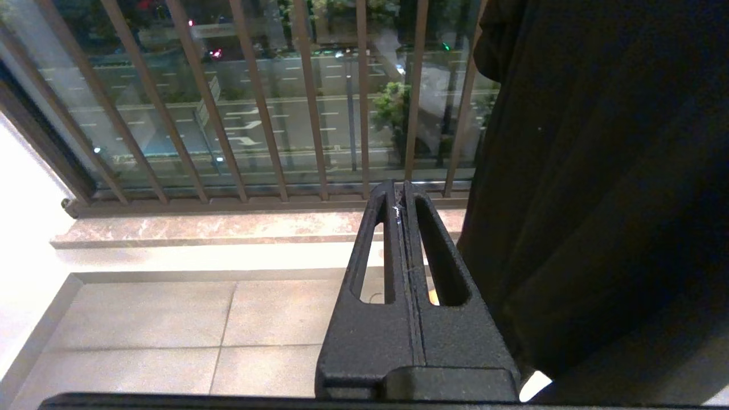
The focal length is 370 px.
Q: Give the depth of the spot at pixel (x=438, y=185) relative to the camera. Answer in millimetres. Format: JSON
A: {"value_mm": 1189}
Q: Is the spot at pixel (x=496, y=39) nearer the camera than the spot at pixel (x=86, y=209), or is it the reverse? Format: JSON
A: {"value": "spot at pixel (x=496, y=39)"}
Q: How far apart, point to point, are the spot at pixel (x=86, y=209) and the spot at pixel (x=118, y=240), in millimetres? Format: JSON
A: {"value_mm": 155}
